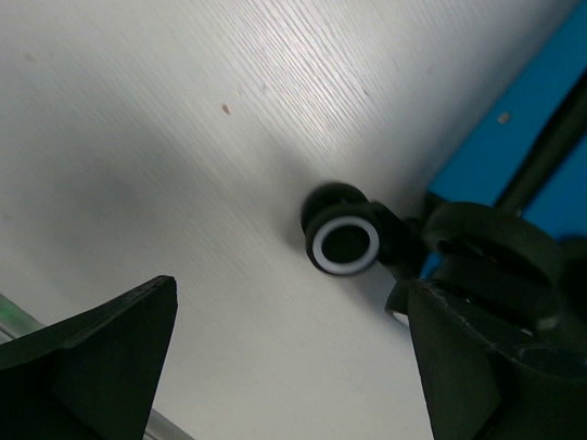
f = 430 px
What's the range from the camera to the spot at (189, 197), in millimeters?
311 mm.
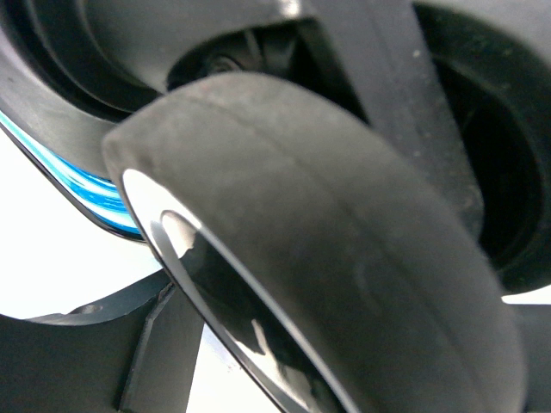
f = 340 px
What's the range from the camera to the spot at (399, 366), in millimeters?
32 mm.
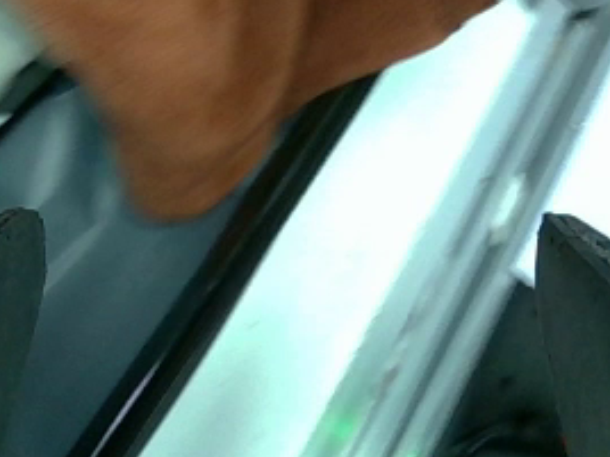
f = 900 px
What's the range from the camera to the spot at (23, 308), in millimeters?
141 mm.
